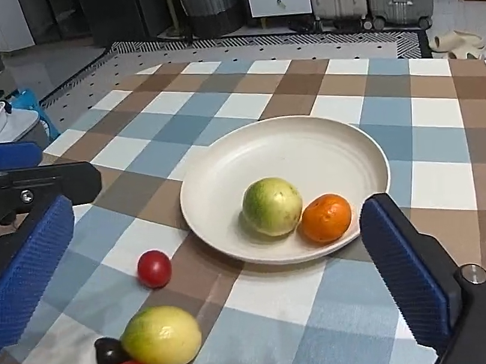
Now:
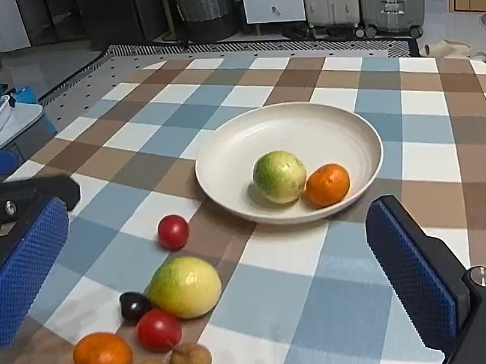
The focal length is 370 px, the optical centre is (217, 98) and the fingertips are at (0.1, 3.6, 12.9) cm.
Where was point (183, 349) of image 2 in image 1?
out of view
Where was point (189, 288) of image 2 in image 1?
[163, 343]
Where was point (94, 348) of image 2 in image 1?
out of view
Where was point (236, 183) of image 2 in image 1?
[224, 213]
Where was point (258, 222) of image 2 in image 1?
[246, 262]
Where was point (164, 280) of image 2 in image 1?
[137, 334]
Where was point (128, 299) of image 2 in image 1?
[103, 346]
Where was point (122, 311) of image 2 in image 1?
[97, 359]
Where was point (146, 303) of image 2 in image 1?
[121, 352]
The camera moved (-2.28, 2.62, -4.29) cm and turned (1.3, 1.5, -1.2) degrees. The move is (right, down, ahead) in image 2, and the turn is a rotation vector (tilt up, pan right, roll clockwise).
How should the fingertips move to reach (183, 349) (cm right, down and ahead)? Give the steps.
In image 1: out of view, so can't triangulate
Depth by eye ≈ 20.3 cm
Right of the camera ≈ -2.2 cm
Down from the camera ≈ 16.7 cm
Offset = (right, down, depth) - fingertips = (-2.2, 16.7, 20.3) - (0.1, 3.6, 12.9) = (-2.3, 13.1, 7.4) cm
Is that point where the fingertips would close? no
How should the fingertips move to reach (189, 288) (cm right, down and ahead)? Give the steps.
In image 1: (163, 343)
Lens distortion: too large to triangulate
Depth by eye ≈ 23.2 cm
Right of the camera ≈ -1.9 cm
Down from the camera ≈ 13.2 cm
Offset = (right, down, depth) - fingertips = (-1.9, 13.2, 23.2) - (0.1, 3.6, 12.9) = (-2.0, 9.6, 10.3) cm
Is that point where the fingertips would close? no
